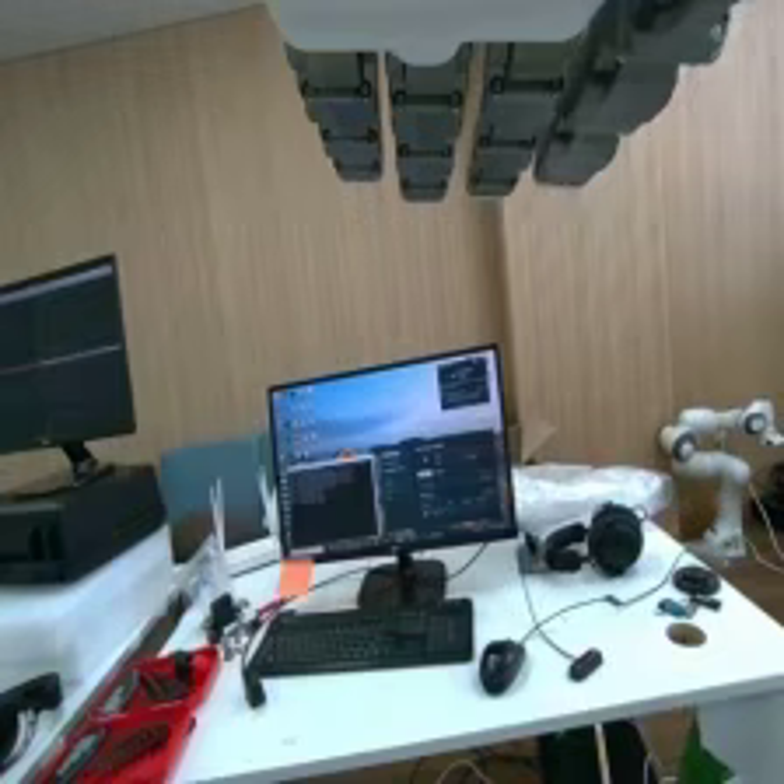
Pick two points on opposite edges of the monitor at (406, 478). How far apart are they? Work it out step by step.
Real size ≈ 53.6 cm
Edge pixels: (276, 491), (510, 469)
Apparent size = √((510 − 276)² + (491 − 469)²) = 235 px
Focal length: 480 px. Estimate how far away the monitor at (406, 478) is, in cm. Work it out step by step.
Distance = focal length × real size ÷ apparent size = 480 × 53.6 ÷ 235 = 109.5 cm
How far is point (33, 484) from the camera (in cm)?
123.5
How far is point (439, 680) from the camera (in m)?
0.82
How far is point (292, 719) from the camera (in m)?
0.80
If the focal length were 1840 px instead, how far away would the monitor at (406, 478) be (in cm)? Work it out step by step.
Distance = focal length × real size ÷ apparent size = 1840 × 53.6 ÷ 235 = 419.7 cm
